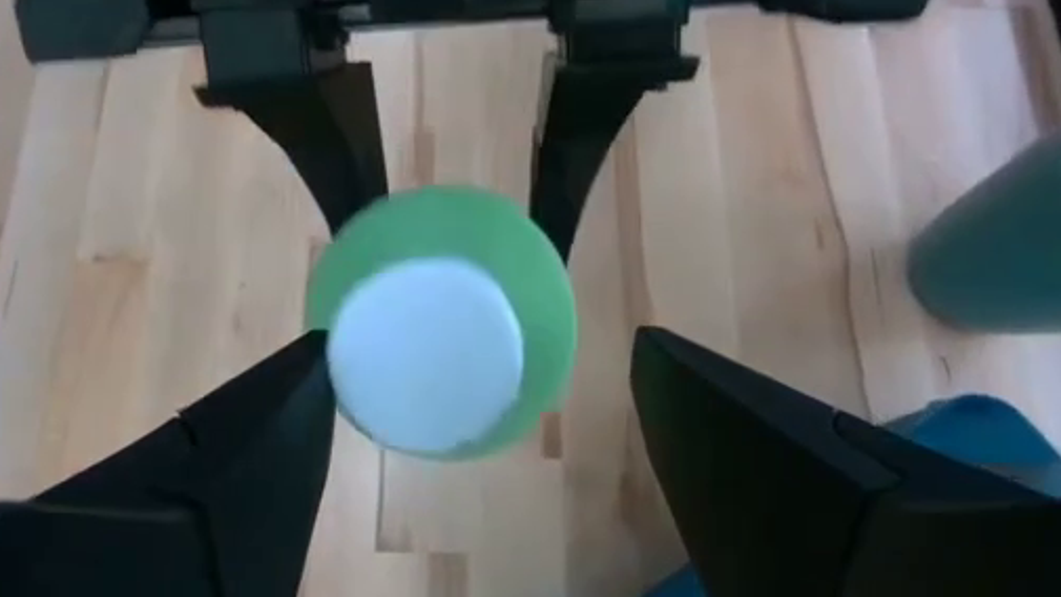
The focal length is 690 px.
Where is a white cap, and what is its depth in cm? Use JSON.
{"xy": [427, 335], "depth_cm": 9.5}
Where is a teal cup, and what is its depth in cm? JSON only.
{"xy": [1011, 253], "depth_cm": 25.7}
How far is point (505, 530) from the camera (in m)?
0.319
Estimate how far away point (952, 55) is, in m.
0.369
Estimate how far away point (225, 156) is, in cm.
38.7
